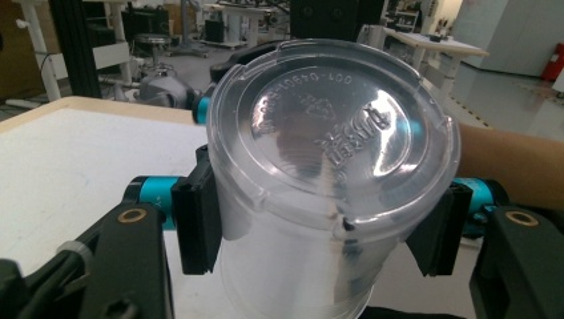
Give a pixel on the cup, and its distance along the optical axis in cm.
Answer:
[333, 165], 6.7 cm

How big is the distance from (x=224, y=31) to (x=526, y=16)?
13.720 feet

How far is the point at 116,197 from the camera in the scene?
342 mm

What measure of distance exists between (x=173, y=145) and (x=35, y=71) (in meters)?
2.290

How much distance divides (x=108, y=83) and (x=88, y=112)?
7.062ft

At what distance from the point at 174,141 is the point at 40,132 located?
21.2 cm

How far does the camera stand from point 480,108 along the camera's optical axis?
9.744ft

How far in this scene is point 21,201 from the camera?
12.54 inches

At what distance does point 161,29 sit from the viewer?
349.6 cm

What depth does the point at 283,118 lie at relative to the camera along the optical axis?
73mm

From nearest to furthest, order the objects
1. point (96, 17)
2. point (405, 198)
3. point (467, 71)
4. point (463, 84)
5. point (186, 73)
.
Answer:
point (405, 198) → point (96, 17) → point (186, 73) → point (463, 84) → point (467, 71)

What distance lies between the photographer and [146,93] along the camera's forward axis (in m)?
1.922

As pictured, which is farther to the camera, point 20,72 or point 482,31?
point 482,31

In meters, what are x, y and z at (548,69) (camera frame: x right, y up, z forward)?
(3.874, 1.308, 4.173)

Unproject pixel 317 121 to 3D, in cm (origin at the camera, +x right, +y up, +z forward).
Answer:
(0.9, 1.0, 7.3)

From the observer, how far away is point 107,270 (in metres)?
0.050

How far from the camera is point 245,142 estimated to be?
6.9 cm

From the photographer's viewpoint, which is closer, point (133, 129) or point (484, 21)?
point (133, 129)
